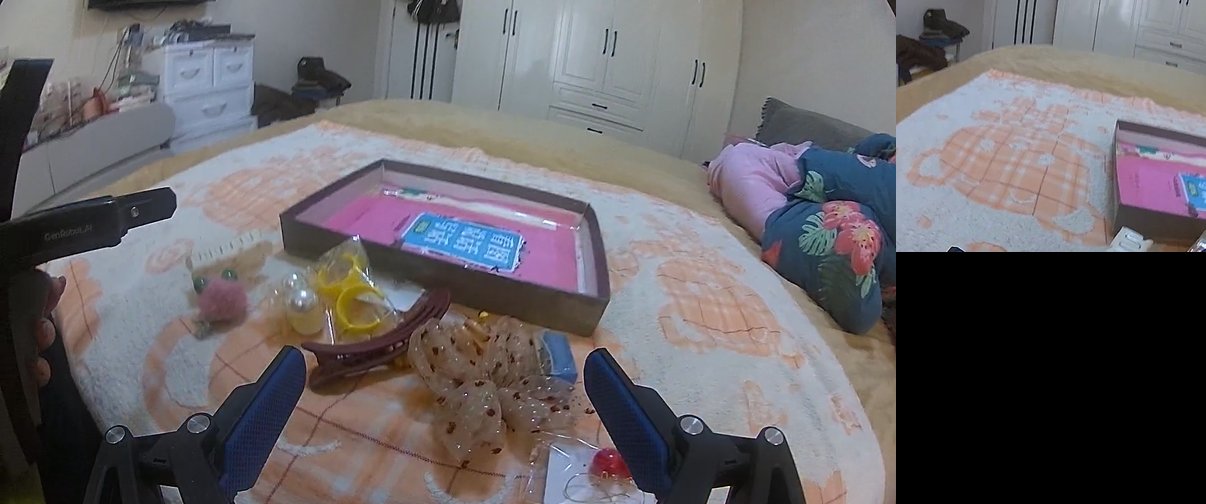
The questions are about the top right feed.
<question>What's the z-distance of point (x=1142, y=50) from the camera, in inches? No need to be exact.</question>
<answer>The z-distance from the camera to point (x=1142, y=50) is 102 inches.</answer>
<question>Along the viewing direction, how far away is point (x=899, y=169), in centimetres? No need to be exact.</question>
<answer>The range from the camera to point (x=899, y=169) is 31 centimetres.</answer>
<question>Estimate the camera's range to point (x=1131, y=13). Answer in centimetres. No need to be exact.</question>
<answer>In camera coordinates, point (x=1131, y=13) has a depth of 248 centimetres.</answer>
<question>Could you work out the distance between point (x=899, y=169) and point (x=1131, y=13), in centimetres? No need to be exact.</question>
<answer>Point (x=899, y=169) and point (x=1131, y=13) are 263 centimetres apart.</answer>
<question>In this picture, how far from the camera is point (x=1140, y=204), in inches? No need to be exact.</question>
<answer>Seen from the camera, point (x=1140, y=204) lies at a depth of 12 inches.</answer>
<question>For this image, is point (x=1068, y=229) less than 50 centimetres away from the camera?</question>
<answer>yep</answer>
